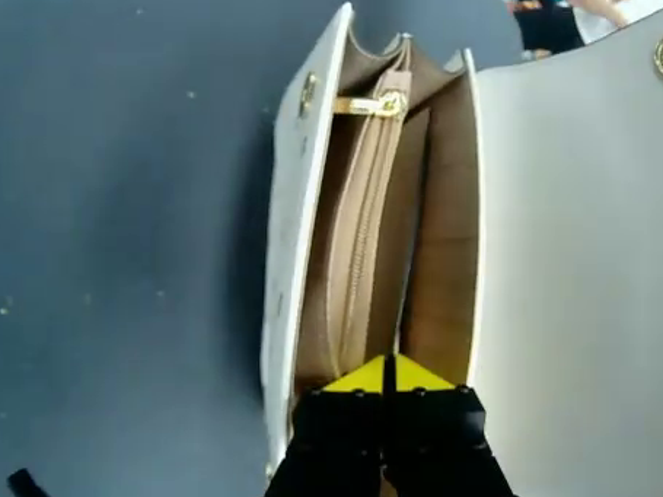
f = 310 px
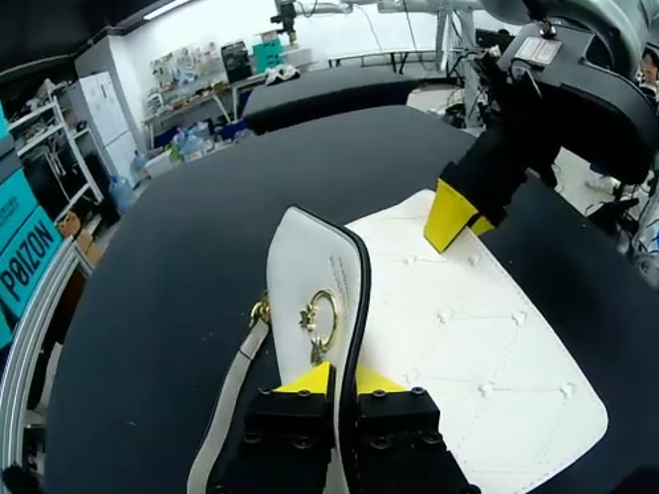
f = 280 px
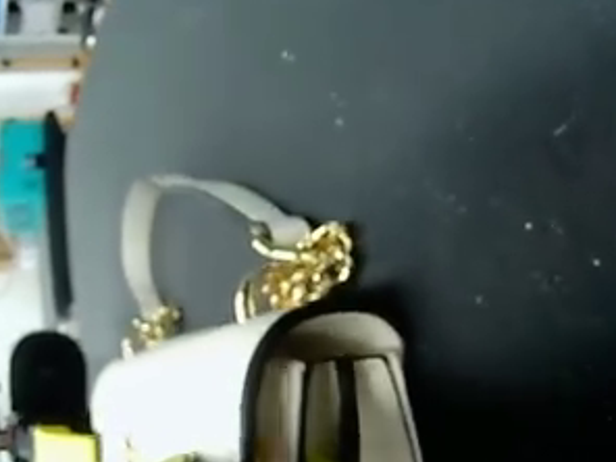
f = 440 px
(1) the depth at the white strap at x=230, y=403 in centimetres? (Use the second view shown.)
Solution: 16
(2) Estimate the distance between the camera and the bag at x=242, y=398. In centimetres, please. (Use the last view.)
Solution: 9
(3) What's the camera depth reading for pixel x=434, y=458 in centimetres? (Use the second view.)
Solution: 6
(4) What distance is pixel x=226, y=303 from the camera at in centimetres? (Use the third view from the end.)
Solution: 18
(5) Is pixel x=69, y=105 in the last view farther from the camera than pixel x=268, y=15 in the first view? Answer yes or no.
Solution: yes
